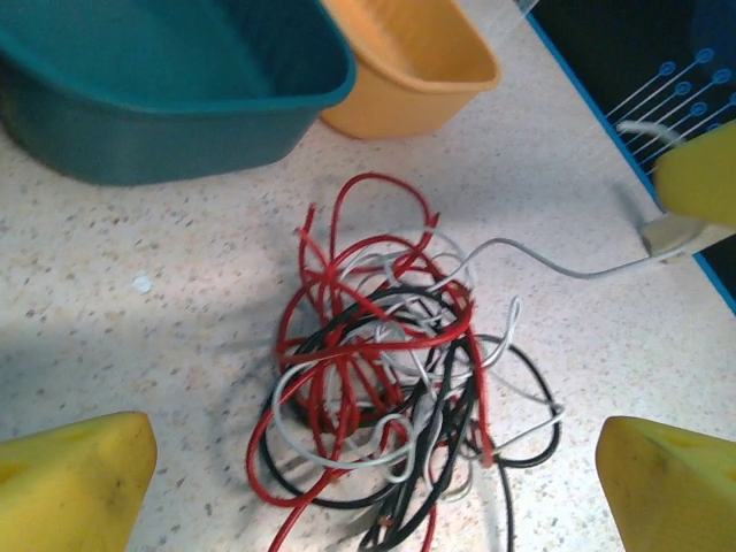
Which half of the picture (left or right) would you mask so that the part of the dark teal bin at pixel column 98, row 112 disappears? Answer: left
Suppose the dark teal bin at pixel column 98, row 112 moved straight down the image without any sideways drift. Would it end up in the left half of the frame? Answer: yes
